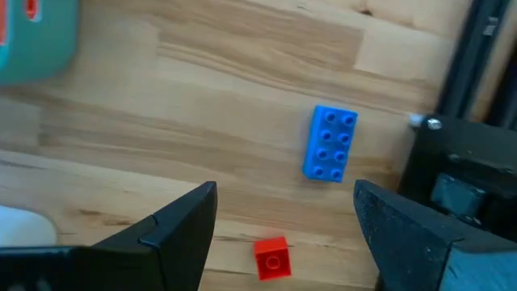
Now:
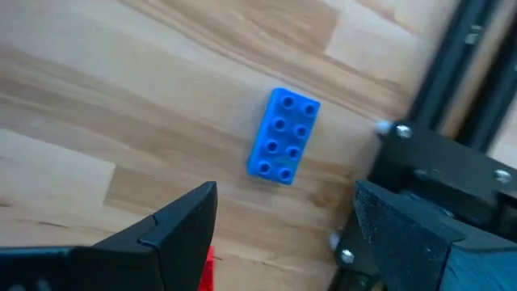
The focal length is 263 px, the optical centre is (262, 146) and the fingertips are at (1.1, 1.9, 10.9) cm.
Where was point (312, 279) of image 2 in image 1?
[368, 254]
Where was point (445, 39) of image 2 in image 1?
[464, 33]
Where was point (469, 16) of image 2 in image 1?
[485, 9]
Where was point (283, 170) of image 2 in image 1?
[334, 171]
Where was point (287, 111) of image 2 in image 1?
[331, 125]
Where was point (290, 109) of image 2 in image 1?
[333, 123]
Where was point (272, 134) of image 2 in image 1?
[321, 144]
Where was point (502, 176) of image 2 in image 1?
out of view
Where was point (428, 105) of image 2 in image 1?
[455, 95]
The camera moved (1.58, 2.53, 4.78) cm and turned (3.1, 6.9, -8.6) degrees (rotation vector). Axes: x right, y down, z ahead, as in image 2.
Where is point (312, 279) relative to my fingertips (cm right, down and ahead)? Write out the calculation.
Match in image 1: (368, 254)
Lens distortion: small
Corrected for the turn = (368, 254) rotated by (-3.1, -6.9, 8.6) degrees = (317, 279)
Parallax in x = 317 − 312 = 5 px, too small to triangulate
Depth by eye ≈ 23.7 cm
Right of the camera = (x − centre x) × depth ÷ focal length = (312 − 262) × 23.7 ÷ 263 = 4.5 cm
Down from the camera = (y − centre y) × depth ÷ focal length = (279 − 146) × 23.7 ÷ 263 = 12.0 cm
From the fingertips = (right, down, depth) − fingertips = (4.5, 12.0, 23.7) − (1.1, 1.9, 10.9) = (3.4, 10.1, 12.8) cm
Between the fingers? no
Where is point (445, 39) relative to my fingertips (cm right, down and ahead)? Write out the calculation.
Match in image 1: (464, 33)
Lens distortion: small
Corrected for the turn = (464, 33) rotated by (-3.1, -6.9, 8.6) degrees = (427, 84)
Parallax in y = 84 − 39 = 45 px
Pixels from centre = 84 − 146 = -62 px
Depth = (focal length × move down − pixels from centre × move ahead) ÷ parallax = (263 × 2.53 − (-62) × 4.78) ÷ 45 = (665.39 − (-296.36)) ÷ 45 = 961.75 ÷ 45 = 21.4 cm
Right of the camera ≈ 15.0 cm
Down from the camera ≈ -8.9 cm
From the fingertips = (right, down, depth) − fingertips = (15.0, -8.9, 21.4) − (1.1, 1.9, 10.9) = (13.9, -10.8, 10.5) cm
Between the fingers? no
